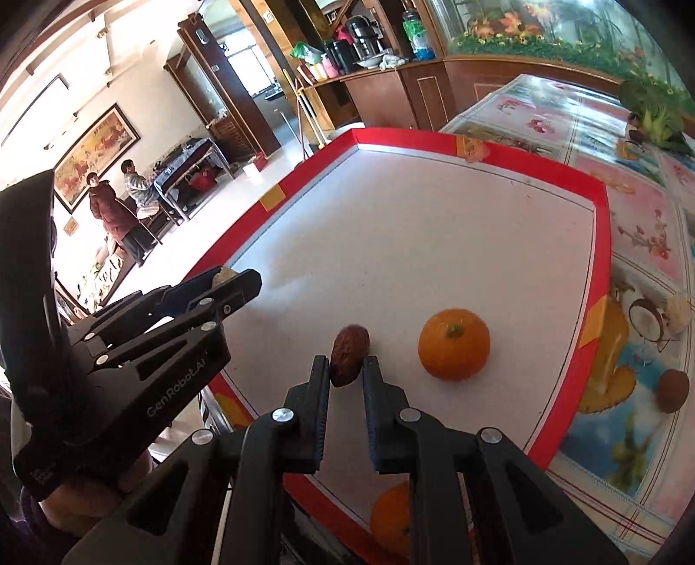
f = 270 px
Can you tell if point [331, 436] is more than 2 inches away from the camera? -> yep
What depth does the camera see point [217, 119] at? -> 118.6 inches
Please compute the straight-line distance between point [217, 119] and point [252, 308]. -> 166.9 inches
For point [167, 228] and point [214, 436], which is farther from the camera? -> point [167, 228]
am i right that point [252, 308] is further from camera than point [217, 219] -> nope
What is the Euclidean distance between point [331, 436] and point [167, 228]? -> 154.6 inches
